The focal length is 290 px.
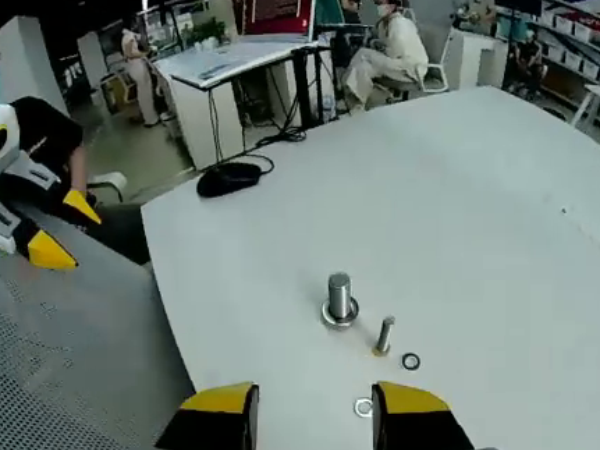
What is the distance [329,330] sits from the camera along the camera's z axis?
0.925 ft

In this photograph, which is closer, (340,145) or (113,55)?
(340,145)

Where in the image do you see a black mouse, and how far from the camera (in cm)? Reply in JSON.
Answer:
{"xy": [233, 176], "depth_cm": 47.8}

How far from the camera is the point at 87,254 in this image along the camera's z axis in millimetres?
294

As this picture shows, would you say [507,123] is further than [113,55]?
No

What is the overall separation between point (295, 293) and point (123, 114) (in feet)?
17.116

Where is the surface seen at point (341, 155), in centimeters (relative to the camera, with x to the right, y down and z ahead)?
(7.6, -12.9, 53.0)

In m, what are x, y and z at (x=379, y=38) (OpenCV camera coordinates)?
(0.643, -1.573, 2.034)

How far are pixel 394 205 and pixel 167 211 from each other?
14.71 inches

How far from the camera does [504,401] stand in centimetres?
19.0

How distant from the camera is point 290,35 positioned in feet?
1.872

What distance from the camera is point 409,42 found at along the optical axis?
1847mm

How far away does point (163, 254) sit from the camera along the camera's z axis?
39.9 cm

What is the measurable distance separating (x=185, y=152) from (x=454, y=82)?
2992 mm

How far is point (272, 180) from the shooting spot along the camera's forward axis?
0.496 metres

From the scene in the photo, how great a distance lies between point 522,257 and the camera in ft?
1.015

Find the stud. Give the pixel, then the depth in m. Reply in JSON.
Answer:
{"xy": [340, 300], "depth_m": 0.253}

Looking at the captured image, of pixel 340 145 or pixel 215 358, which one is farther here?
pixel 340 145

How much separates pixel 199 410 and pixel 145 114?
13.413ft
